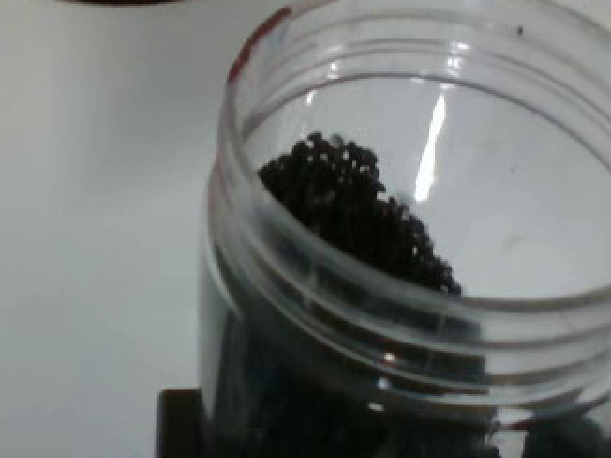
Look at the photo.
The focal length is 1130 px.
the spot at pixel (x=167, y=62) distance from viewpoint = 0.332 m
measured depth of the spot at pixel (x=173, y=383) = 0.427 m
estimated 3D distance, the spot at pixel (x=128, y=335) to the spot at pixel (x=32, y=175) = 0.086 m
